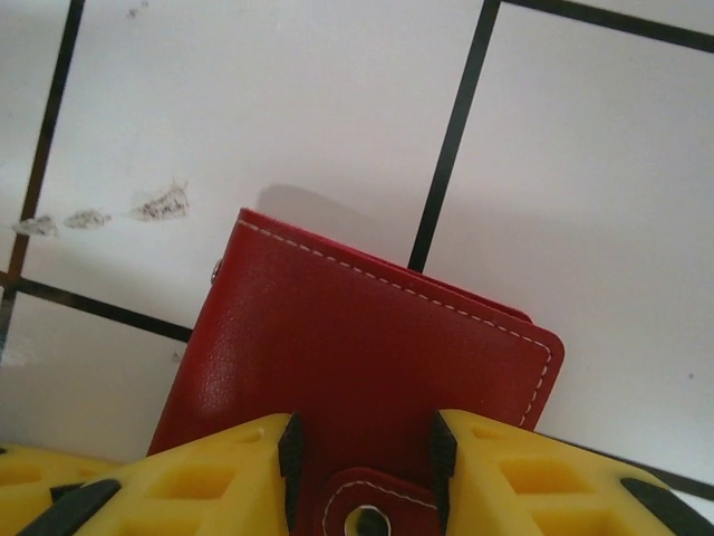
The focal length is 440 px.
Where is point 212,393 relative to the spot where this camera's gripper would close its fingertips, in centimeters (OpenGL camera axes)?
(-3.3, 0.8, -0.2)

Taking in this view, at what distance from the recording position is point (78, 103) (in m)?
0.111

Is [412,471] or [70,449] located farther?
[70,449]

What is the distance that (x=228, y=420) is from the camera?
9.5 cm

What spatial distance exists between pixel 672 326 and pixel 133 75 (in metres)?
0.145

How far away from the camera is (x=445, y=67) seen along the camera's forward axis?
104 mm

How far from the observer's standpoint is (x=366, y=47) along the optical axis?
10.5cm

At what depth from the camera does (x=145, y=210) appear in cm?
11.1

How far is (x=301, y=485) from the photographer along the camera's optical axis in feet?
0.308

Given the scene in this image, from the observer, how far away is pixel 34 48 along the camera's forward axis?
0.365ft

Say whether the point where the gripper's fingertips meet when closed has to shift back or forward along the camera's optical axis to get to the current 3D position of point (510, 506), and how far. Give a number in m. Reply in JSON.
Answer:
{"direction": "back", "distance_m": 0.036}

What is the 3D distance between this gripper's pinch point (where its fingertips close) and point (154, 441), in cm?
4.8

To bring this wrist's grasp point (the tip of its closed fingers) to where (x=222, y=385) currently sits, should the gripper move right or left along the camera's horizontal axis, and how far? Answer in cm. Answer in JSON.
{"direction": "left", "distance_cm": 3.1}

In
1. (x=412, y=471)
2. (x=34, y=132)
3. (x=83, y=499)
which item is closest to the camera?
(x=83, y=499)

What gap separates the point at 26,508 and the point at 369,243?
9.4cm

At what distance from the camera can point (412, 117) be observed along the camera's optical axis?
4.15 inches

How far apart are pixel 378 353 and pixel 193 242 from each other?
0.055 m

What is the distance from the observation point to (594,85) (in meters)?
0.102

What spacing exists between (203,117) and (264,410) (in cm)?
7.2

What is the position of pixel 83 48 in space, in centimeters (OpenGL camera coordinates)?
(-6.9, 5.7, -11.0)

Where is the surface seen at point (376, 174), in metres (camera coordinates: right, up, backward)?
(0.005, 0.024, -0.107)

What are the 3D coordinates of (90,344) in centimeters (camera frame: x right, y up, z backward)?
(-6.9, -1.9, -11.4)

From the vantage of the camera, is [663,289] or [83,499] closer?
[83,499]

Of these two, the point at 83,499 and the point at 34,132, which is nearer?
the point at 83,499

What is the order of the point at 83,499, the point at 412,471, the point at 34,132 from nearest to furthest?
the point at 83,499 < the point at 412,471 < the point at 34,132

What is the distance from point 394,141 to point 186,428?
81mm

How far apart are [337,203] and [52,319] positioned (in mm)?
80
